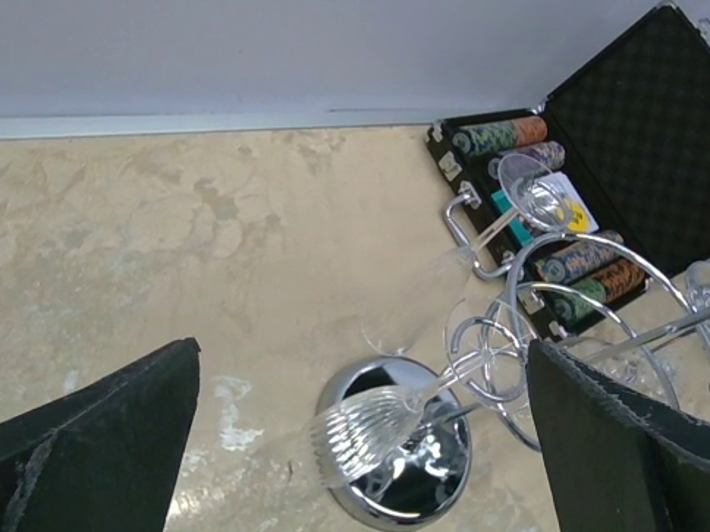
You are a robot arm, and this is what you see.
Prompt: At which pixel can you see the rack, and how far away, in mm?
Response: 445,468, 486 mm

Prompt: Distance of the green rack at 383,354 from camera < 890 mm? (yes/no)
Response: green rack not visible

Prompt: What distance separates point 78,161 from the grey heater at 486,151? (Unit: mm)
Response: not found

